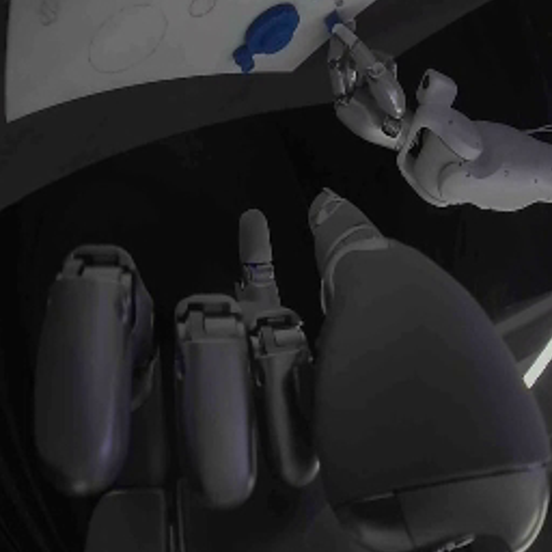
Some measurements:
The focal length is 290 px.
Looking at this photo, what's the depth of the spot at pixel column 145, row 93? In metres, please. 0.266 metres or so.
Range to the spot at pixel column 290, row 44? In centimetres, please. The depth is 33.2 centimetres.
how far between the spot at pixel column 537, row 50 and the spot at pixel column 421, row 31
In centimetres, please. Around 85.9 centimetres, point to point.
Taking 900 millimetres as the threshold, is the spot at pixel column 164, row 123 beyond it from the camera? No
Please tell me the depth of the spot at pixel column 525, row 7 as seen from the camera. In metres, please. 0.733 metres from the camera.
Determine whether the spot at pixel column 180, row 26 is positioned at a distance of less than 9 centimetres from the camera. No
